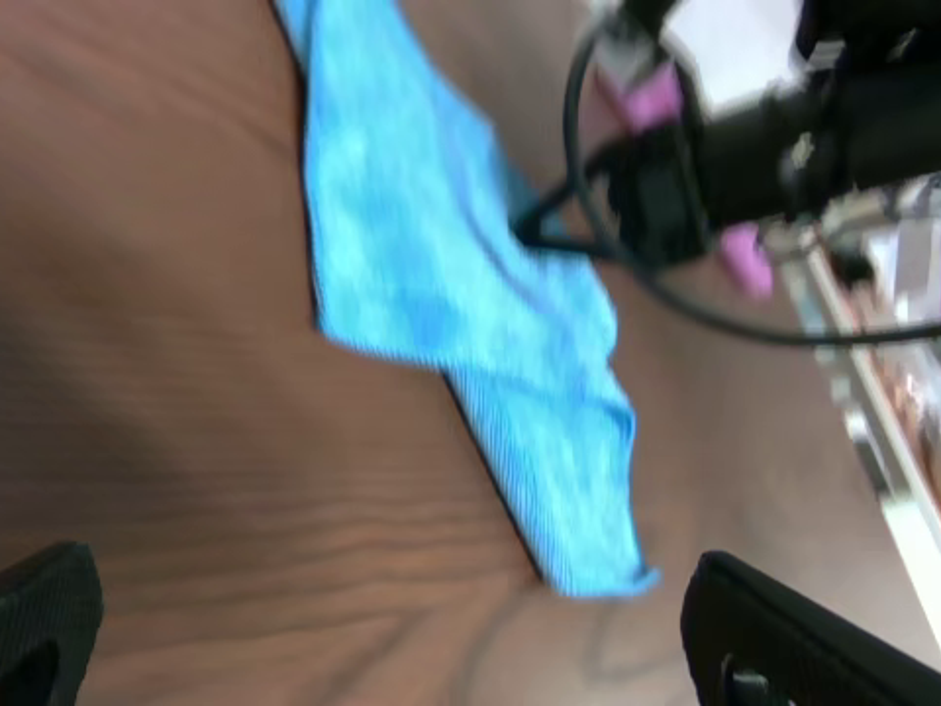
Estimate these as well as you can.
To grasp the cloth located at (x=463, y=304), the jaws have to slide right.
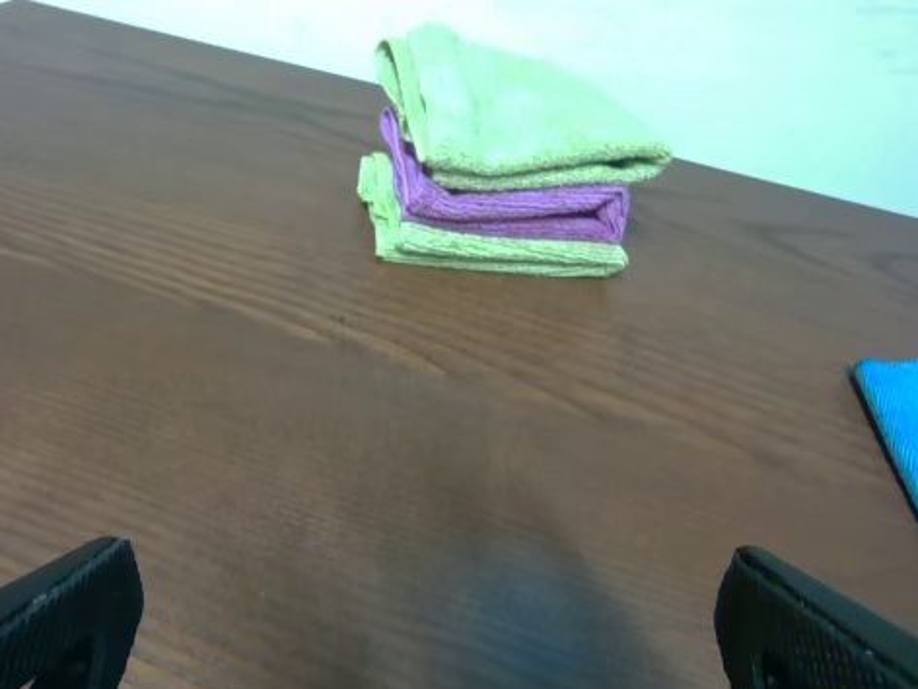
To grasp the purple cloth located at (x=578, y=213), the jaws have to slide right.
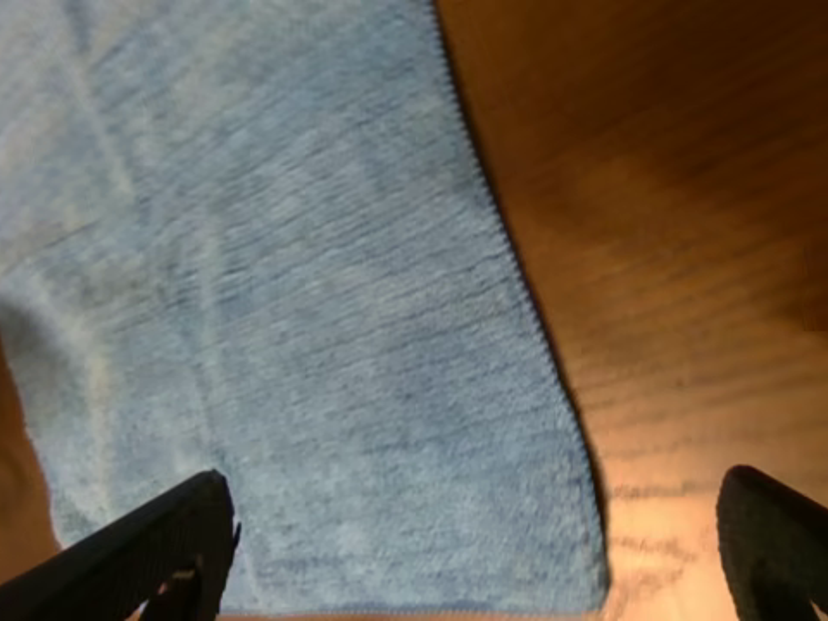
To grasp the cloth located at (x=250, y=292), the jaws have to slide left.
